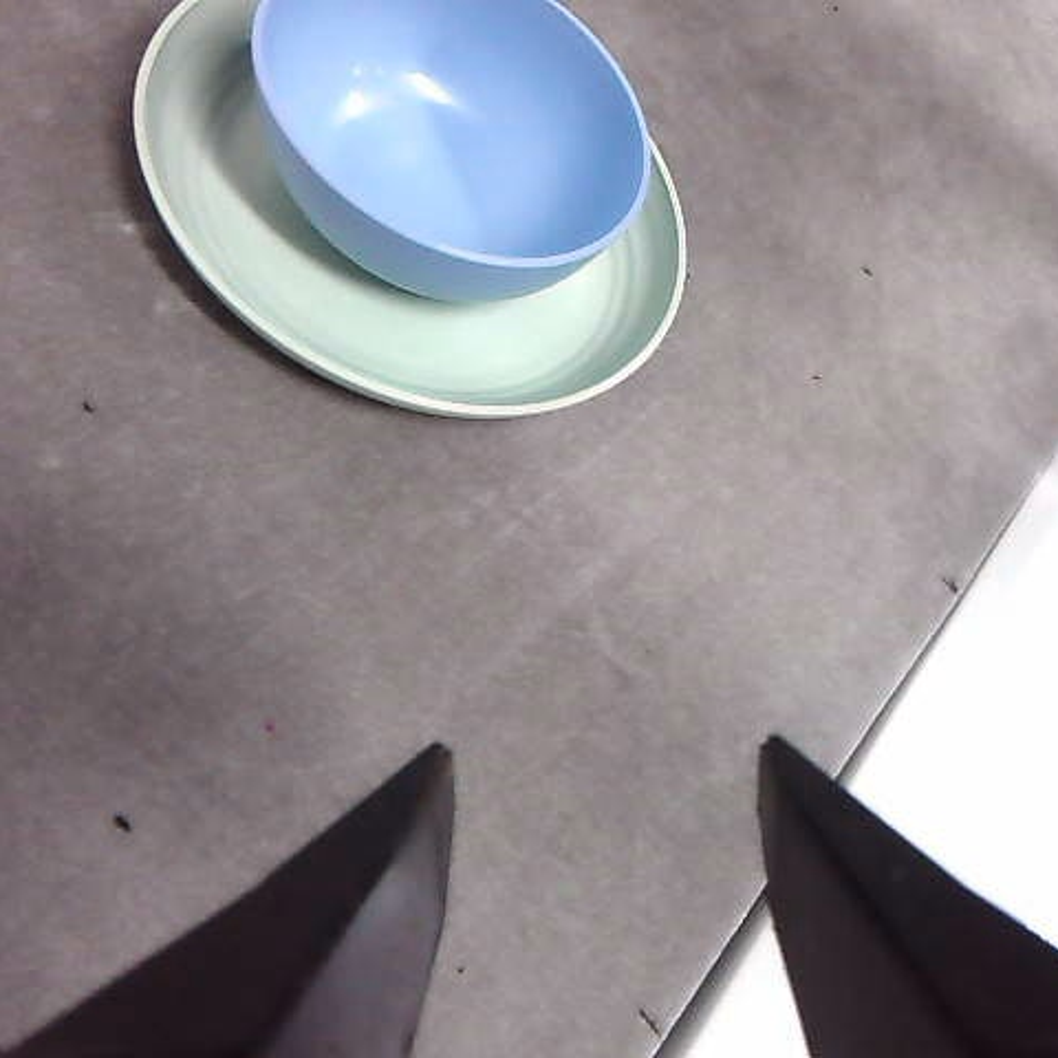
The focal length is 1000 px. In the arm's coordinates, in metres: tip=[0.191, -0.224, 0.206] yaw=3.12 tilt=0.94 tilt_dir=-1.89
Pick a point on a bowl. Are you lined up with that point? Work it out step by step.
Bowl: at (455, 135)
Going straight down, the gripper lands at: (360, 959)
Offset right in the picture ≈ -0.003 m
Offset up in the picture ≈ 0.300 m
Picture right, in the arm's axes = (cos(yaw), sin(yaw)) = (cos(3.12), sin(3.12)) = (-1.000, 0.022)
Picture up, in the arm's axes = (-sin(yaw), cos(yaw)) = (-0.022, -1.000)
Move = offset right × picture right + offset up × picture up = -0.003 × (-1.000, 0.022) + 0.300 × (-0.022, -1.000) = (-0.004, -0.300) m
Goal = tip + move = (0.191, -0.224) + (-0.004, -0.300) = (0.187, -0.524) m
Length of the move = √((-0.004)² + (-0.300)²) = 0.300 m
Lined up (within 0.02 m)? 0.300 ≥ 0.02, so no
